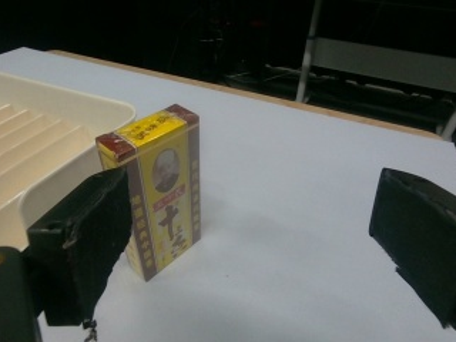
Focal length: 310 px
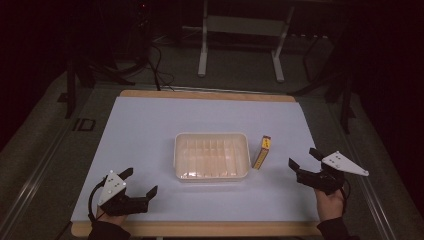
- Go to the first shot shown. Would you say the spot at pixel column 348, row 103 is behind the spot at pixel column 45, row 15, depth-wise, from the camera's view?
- Yes
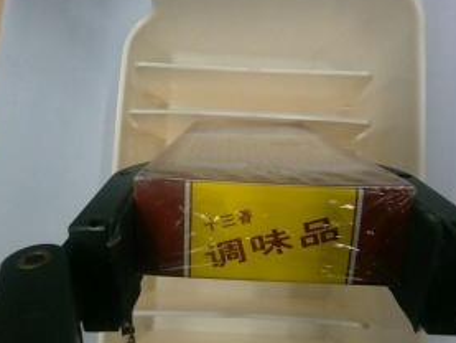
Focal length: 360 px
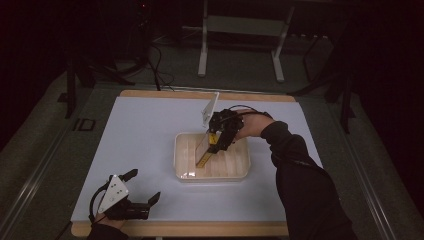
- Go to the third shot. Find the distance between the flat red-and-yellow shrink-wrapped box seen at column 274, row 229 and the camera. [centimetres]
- 7.0 cm
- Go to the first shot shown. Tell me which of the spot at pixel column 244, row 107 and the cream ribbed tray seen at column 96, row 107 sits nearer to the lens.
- The cream ribbed tray seen at column 96, row 107
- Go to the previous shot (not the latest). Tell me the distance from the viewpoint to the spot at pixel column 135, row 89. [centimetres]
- 20.5 cm
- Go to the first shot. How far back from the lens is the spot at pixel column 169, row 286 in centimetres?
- 23.3 cm
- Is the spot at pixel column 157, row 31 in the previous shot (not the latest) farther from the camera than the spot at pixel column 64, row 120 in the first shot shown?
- No
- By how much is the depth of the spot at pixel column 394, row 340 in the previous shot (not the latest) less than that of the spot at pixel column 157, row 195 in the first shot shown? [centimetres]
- 4.1 cm
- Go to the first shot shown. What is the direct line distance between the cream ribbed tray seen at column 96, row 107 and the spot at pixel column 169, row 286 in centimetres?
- 16.8 cm
